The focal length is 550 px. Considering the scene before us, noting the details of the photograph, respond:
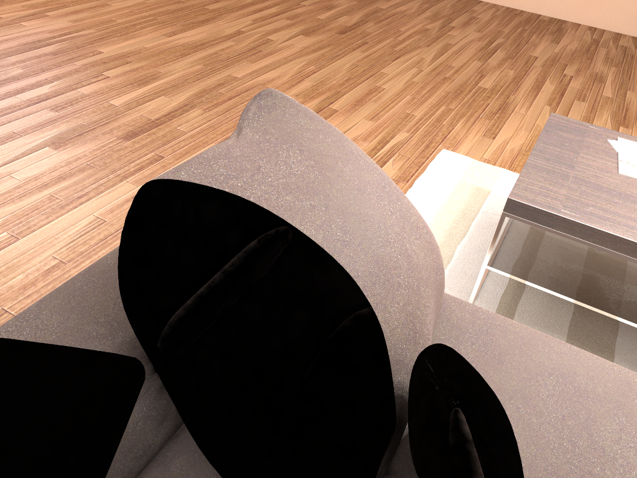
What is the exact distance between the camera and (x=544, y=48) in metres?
5.15

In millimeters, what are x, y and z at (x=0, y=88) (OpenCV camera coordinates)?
(-1872, -884, 3246)

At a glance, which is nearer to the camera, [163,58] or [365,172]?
[365,172]

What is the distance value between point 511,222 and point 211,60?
8.69 feet

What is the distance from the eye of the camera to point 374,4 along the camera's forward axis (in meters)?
5.75

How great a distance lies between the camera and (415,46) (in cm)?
478

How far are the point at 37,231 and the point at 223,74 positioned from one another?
6.40 ft

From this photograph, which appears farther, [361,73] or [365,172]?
[361,73]

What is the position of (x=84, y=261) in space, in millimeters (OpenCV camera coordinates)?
(-907, 88, 2142)

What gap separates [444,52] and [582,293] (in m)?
3.36

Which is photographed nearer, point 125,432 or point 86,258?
point 125,432

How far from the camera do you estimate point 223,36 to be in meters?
4.43

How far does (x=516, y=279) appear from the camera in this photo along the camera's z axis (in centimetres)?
193

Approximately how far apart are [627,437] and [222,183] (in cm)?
92

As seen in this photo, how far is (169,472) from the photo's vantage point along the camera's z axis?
933 mm

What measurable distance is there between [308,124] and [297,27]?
158 inches

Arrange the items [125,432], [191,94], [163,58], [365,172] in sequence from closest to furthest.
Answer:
[125,432] < [365,172] < [191,94] < [163,58]

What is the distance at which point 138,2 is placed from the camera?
489cm

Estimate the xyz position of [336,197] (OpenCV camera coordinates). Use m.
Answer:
(0.03, -0.07, 0.97)

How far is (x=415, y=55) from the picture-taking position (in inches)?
181

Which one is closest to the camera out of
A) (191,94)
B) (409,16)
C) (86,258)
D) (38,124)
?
(86,258)

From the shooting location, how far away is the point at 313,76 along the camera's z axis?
395 centimetres

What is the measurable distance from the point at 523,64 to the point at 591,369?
161 inches
